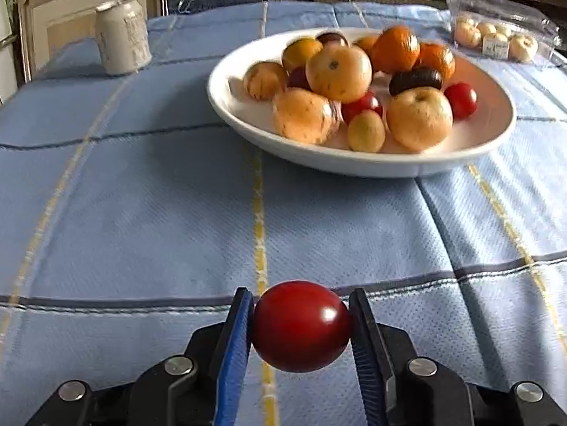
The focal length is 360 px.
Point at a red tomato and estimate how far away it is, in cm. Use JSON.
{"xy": [301, 327], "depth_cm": 10.6}
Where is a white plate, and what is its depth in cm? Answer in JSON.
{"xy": [474, 136], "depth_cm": 25.9}
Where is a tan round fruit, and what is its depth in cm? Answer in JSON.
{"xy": [418, 115], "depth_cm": 22.3}
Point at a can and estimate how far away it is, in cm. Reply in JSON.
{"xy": [122, 38], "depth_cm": 35.0}
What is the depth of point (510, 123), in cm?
22.9
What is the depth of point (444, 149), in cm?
25.2
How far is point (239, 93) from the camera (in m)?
0.298
